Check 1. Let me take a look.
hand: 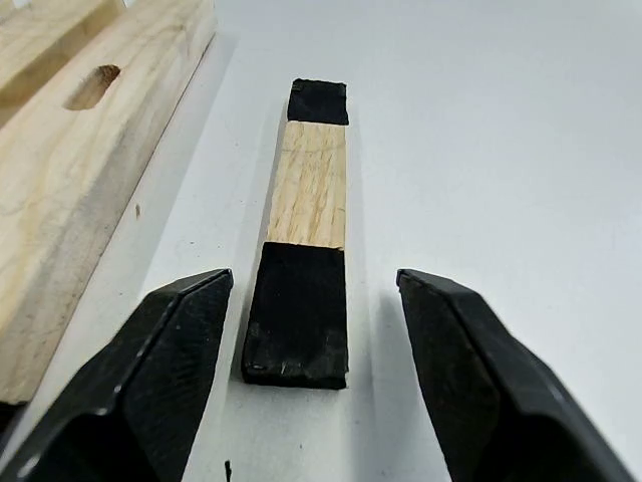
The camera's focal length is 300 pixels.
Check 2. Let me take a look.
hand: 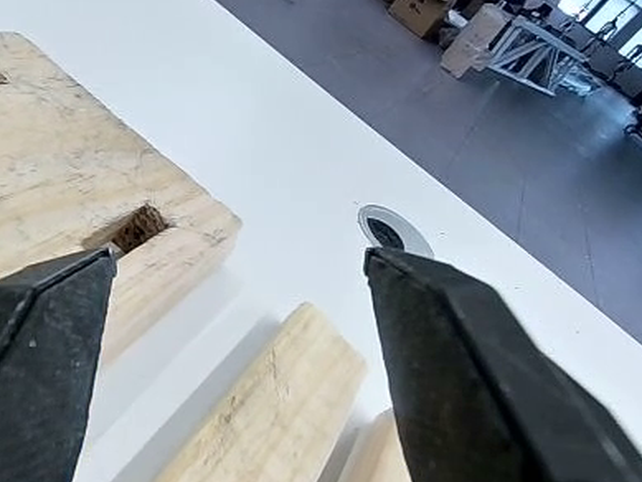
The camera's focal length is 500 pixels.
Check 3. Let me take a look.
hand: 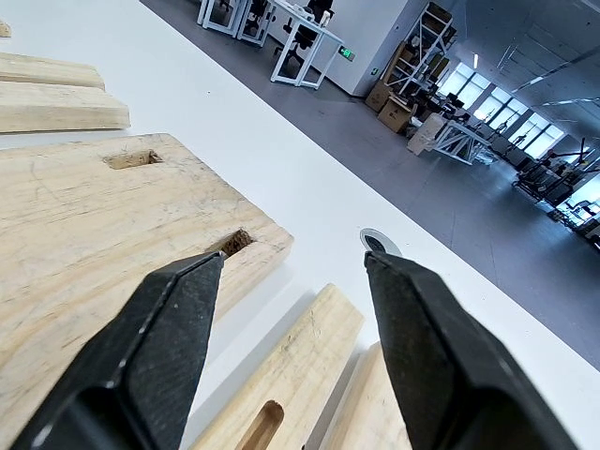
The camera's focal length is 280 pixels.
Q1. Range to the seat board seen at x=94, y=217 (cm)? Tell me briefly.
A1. It's 14.4 centimetres away.

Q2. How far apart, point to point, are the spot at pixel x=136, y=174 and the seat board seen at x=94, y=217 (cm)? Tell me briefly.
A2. About 4.6 centimetres.

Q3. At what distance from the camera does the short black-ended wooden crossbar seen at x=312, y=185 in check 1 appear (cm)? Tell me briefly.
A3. About 12.0 centimetres from the camera.

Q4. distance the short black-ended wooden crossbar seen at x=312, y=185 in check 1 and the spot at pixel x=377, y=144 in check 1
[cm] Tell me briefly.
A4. Straight line: 4.8 centimetres.

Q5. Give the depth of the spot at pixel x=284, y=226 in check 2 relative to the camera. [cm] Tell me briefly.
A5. It's 26.9 centimetres away.

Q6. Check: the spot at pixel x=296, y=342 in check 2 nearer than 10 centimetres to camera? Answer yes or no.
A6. No.

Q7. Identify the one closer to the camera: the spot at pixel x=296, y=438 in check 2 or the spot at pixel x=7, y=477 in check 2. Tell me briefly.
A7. The spot at pixel x=7, y=477 in check 2, I think.

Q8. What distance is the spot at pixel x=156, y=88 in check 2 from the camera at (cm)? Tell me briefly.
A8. Approximately 29.3 centimetres.

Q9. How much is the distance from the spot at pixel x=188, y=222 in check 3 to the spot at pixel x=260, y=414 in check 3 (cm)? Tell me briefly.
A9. Roughly 11.1 centimetres in a straight line.

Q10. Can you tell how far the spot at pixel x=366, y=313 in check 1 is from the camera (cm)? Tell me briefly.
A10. It's 10.4 centimetres away.

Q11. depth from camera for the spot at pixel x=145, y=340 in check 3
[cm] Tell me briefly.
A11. Depth: 5.7 centimetres.

